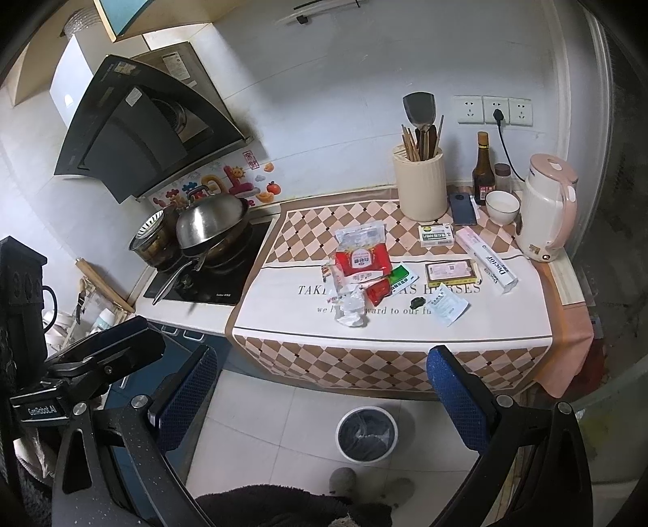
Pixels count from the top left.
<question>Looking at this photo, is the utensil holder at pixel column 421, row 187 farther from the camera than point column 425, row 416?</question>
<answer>No.</answer>
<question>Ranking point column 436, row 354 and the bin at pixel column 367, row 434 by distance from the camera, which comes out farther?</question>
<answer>The bin at pixel column 367, row 434.</answer>
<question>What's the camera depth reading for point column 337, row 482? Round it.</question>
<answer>Approx. 0.85 meters.</answer>
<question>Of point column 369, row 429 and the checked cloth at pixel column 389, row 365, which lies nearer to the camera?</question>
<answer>The checked cloth at pixel column 389, row 365.</answer>
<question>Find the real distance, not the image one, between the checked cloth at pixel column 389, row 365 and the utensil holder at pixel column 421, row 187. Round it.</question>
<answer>Approx. 0.48 meters.</answer>
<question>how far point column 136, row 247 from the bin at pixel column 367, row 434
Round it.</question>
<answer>Approx. 1.34 meters.</answer>
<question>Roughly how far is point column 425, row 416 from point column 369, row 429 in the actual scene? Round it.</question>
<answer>Approx. 0.28 meters.</answer>
